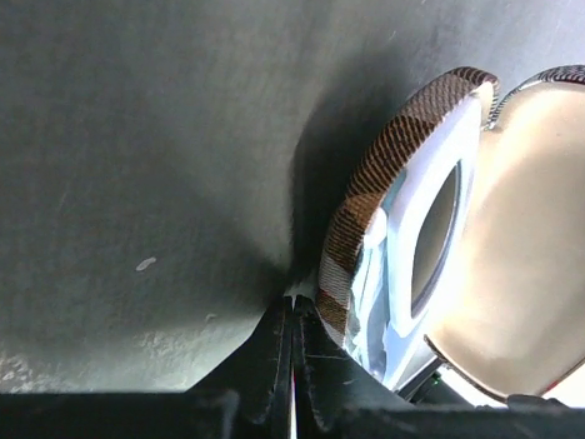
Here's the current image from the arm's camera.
Q1. For this image, determine the depth of point column 278, row 30. Use cm. Round it.
A1. 8 cm

Q2. Guess how far point column 149, row 305 is from the lens. Use cm. Round it.
A2. 10 cm

Q3. Of the two, point column 173, row 43 and point column 144, row 384, which is closest to the camera?
A3. point column 173, row 43

Q4. How far from the camera would you say point column 173, row 93 is, in cm? Round it.
A4. 7 cm

